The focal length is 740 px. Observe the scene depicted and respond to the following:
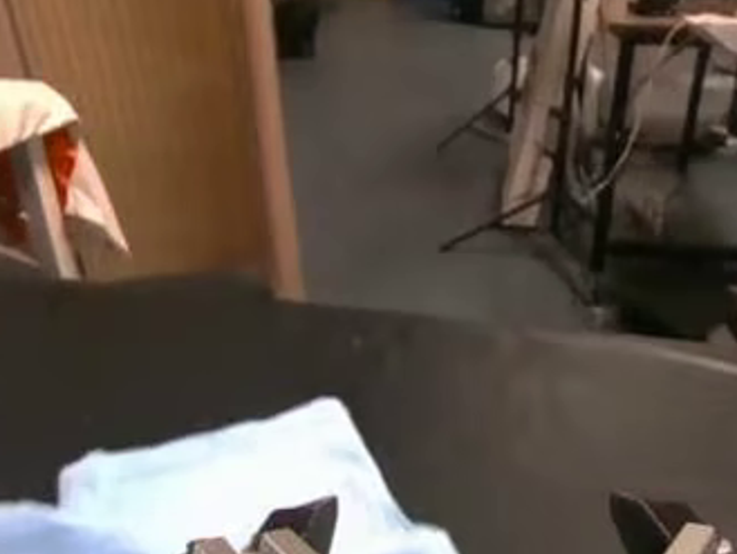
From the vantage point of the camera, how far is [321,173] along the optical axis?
312.3cm

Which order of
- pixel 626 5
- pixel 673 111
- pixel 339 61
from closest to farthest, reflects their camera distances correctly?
1. pixel 626 5
2. pixel 673 111
3. pixel 339 61

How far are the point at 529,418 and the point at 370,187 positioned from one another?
8.446 feet

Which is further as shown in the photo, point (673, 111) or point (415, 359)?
point (673, 111)

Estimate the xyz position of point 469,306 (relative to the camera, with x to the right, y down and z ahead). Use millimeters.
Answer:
(299, 86, 2136)

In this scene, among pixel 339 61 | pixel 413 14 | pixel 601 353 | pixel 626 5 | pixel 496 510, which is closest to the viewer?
pixel 496 510

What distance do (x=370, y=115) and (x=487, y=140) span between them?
67.6 cm

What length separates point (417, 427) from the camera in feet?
1.471

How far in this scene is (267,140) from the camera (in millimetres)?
1568

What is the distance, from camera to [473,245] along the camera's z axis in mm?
2500

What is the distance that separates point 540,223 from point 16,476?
7.449 feet

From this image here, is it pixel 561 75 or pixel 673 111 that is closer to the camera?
pixel 561 75

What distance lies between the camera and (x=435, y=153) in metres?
3.312

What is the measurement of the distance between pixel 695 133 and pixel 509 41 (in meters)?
2.163

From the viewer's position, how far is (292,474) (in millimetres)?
412

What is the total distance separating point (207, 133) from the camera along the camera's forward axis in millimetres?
1966

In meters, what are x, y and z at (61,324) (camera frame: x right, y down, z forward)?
(-0.225, 0.036, 0.569)

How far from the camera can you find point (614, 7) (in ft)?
6.851

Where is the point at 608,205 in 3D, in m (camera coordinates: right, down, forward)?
(0.711, -0.211, 2.142)

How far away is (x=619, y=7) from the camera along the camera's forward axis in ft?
6.854

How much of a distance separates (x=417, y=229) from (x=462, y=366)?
2143 mm

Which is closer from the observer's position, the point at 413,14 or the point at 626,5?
the point at 626,5

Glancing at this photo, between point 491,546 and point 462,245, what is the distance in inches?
85.32
